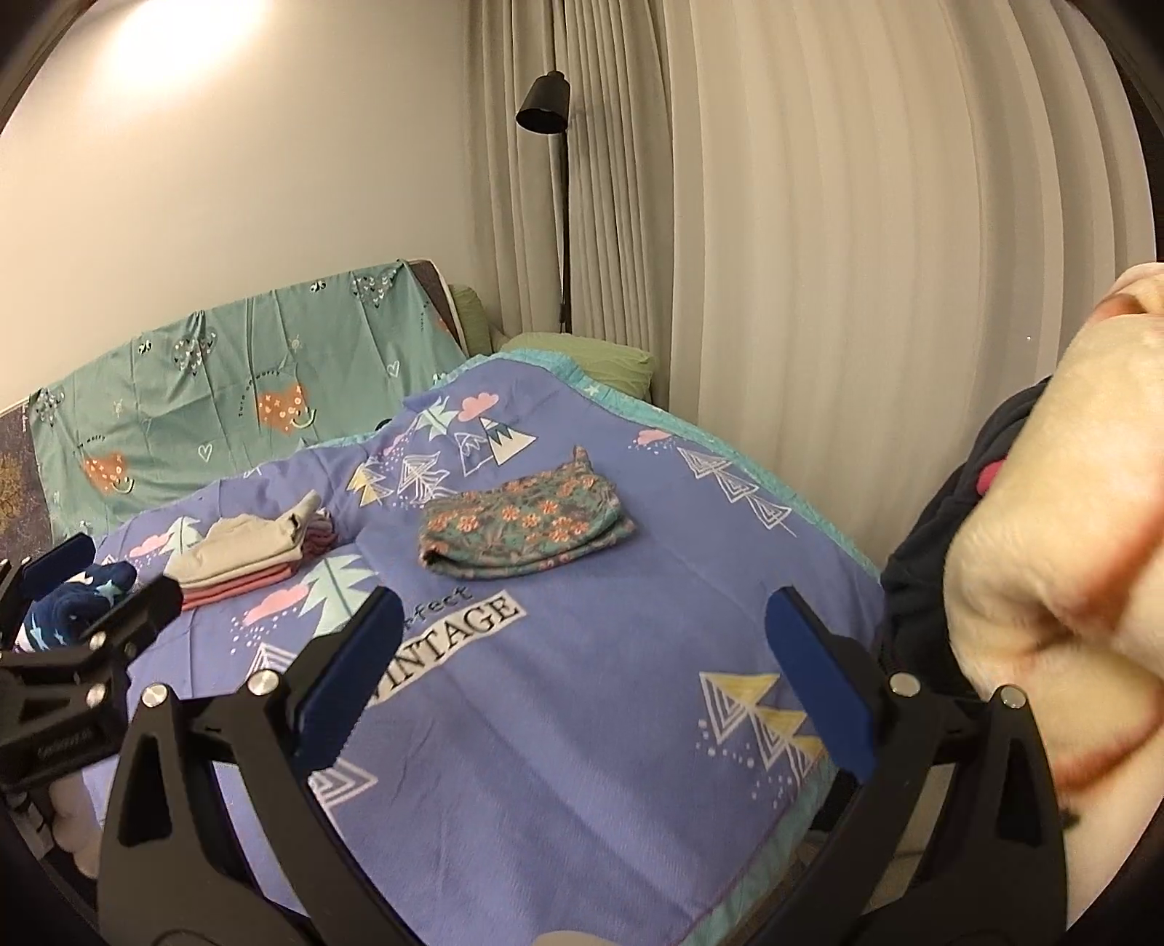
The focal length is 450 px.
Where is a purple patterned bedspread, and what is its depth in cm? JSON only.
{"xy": [583, 692], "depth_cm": 30.0}
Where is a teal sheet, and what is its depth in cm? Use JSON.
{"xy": [219, 394], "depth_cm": 87.4}
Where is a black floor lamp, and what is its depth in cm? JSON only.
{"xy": [546, 102], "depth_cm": 77.6}
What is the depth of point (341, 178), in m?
1.09
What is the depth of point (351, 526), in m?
0.64
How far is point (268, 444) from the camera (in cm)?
94.3
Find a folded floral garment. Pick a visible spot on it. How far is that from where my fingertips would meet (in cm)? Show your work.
Where the fingertips would meet: at (586, 584), depth ≈ 12.9 cm
Folded floral garment: at (526, 528), depth ≈ 43.7 cm
Ahead = object depth − fingertip depth = 43.7 − 12.9 = 30.8 cm
Right of the fingertips ≈ -5.7 cm
Down from the fingertips ≈ 3.1 cm
Distance = √(ahead² + right² + down²) = √(30.8² + (-5.7)² + 3.1²) = 31.5 cm
